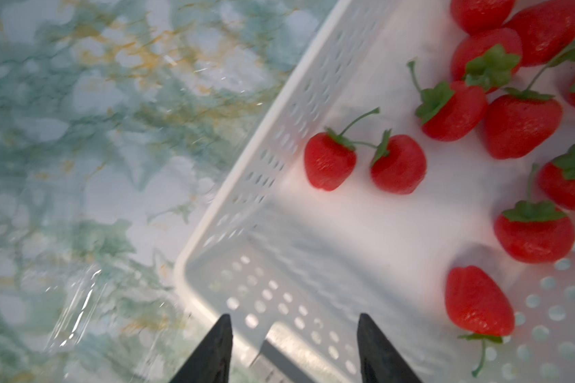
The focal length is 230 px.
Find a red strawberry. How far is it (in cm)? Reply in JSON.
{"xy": [399, 165], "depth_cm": 16.1}
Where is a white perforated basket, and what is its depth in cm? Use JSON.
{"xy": [294, 257], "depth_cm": 20.1}
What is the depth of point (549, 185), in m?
0.16
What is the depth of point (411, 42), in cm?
18.9
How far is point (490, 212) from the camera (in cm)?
17.9
